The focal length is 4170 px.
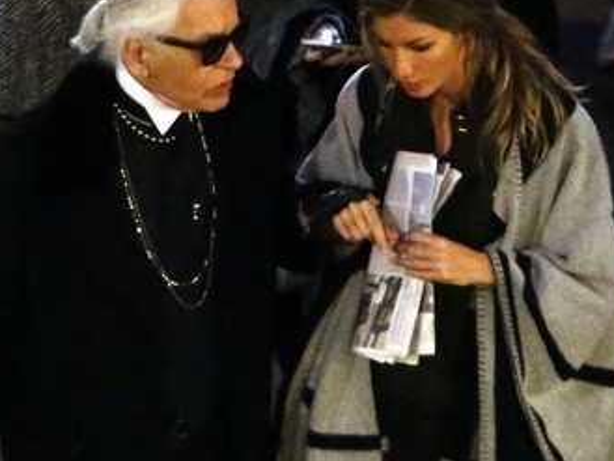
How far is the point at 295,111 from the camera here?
807 centimetres

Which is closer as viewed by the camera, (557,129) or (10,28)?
(557,129)

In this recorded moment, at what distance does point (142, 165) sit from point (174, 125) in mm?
90

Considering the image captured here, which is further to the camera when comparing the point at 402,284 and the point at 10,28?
the point at 10,28

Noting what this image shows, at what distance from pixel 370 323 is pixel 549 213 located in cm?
36

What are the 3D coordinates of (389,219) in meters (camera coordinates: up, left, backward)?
(0.02, -0.14, -7.16)

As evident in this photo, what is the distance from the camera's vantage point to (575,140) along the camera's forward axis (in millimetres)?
7141

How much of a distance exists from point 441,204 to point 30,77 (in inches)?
208

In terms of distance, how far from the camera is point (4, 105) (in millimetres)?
12601

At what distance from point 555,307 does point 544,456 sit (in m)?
0.37

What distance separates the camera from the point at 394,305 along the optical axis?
23.4 ft

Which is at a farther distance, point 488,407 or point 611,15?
point 611,15

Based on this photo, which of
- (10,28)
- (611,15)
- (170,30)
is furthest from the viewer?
(611,15)

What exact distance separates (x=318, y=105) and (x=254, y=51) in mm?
518

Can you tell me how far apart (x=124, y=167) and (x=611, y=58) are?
7.90 meters

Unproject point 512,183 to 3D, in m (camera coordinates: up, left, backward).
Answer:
(0.08, -0.35, -7.14)

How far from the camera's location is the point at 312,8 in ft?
27.4

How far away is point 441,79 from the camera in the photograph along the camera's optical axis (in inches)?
274

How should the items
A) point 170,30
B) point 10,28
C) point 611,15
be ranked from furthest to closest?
point 611,15 → point 10,28 → point 170,30

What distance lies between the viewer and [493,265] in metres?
7.08

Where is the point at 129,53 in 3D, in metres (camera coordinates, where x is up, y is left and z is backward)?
(0.29, 0.29, -6.89)

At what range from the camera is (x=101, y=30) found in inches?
275

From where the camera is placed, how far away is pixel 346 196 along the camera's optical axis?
7161mm
